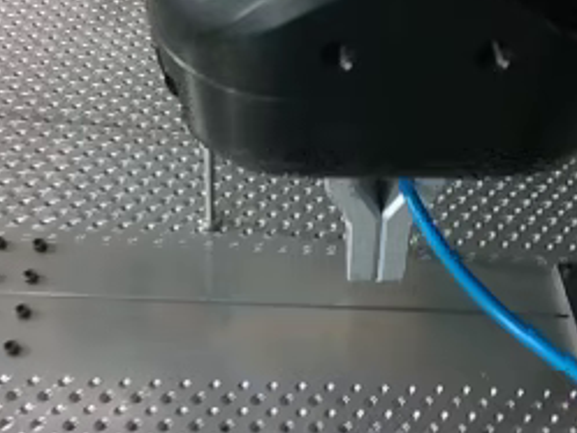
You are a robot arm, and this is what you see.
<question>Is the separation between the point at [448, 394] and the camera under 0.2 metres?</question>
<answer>no</answer>
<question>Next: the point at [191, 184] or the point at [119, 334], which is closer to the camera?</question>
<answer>the point at [119, 334]</answer>
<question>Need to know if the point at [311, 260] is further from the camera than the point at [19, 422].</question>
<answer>yes</answer>
